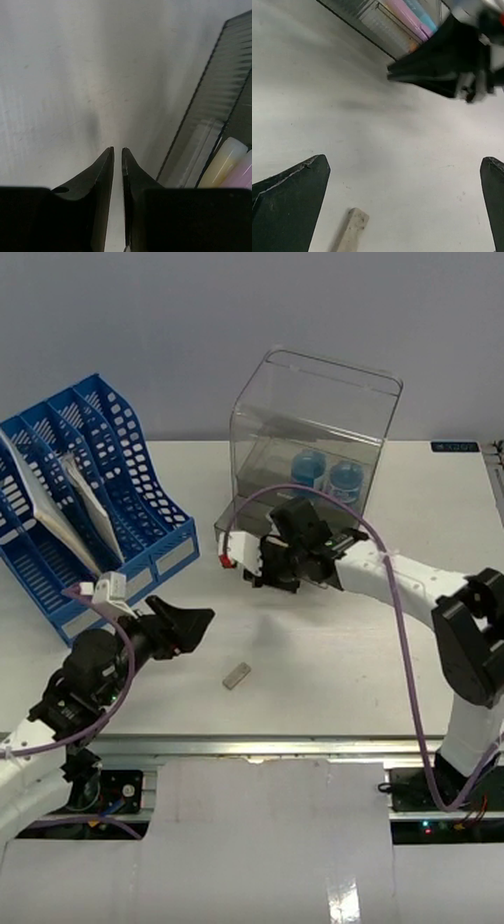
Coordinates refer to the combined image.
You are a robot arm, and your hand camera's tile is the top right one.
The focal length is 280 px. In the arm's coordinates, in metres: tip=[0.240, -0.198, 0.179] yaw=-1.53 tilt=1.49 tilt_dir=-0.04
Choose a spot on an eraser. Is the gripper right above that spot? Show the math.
Eraser: pixel (349, 236)
Spot straight below the gripper: (275, 219)
Gap right in the image ≈ 0.071 m
Gap up in the image ≈ -0.006 m
Image right, in the arm's axes = (cos(yaw), sin(yaw)) = (cos(-1.53), sin(-1.53)) = (0.041, -0.999)
Image up, in the arm's axes = (-sin(yaw), cos(yaw)) = (0.999, 0.041)
Move = gap right × image right + gap up × image up = 0.071 × (0.041, -0.999) + (-0.006) × (0.999, 0.041) = (-0.003, -0.071) m
Goal = tip + move = (0.240, -0.198) + (-0.003, -0.071) = (0.237, -0.269) m
Length of the move = √((-0.003)² + (-0.071)²) = 0.071 m
Lined up (within 0.02 m)? 0.071 ≥ 0.02, so no
